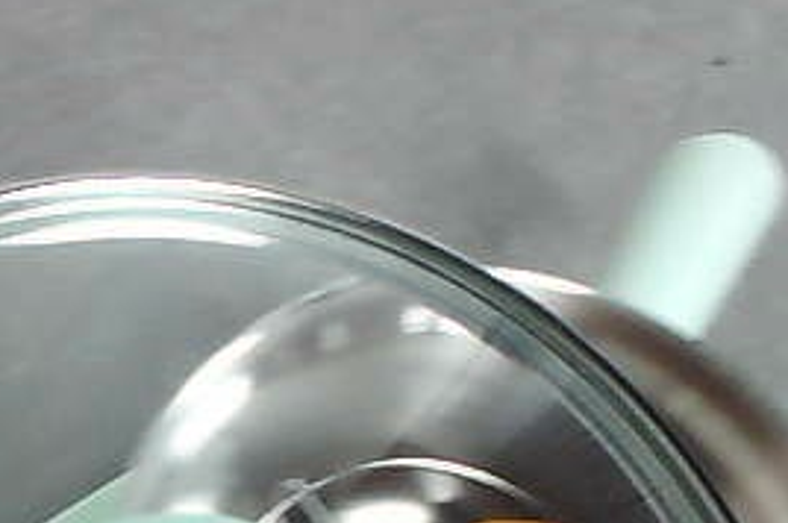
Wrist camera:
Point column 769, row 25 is 0.0 in above the table.
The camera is 15.4 in above the table.
